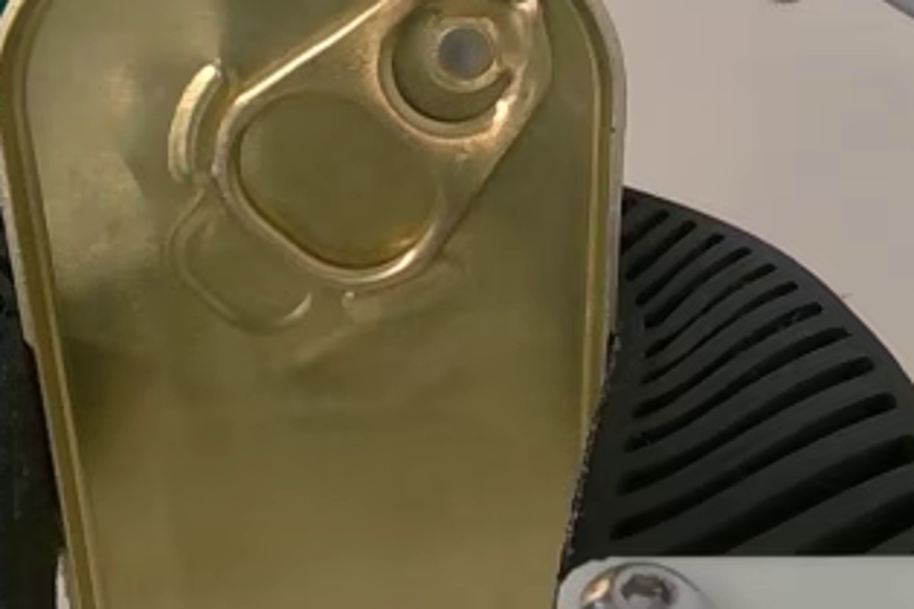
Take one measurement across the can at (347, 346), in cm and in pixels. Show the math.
True span: about 4.9 cm
Endpoints: (33, 346), (604, 346)
Apparent span = 604 - 33 = 571 px
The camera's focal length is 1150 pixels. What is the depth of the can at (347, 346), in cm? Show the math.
Depth = focal length * true span / apparent span = 1150 * 4.9 / 571 = 9.9 cm
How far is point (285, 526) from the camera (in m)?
0.10
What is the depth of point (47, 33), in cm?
9.1
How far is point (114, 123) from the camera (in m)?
0.09
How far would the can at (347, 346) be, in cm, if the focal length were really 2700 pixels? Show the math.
Depth = focal length * true span / apparent span = 2700 * 4.9 / 571 = 23.2 cm
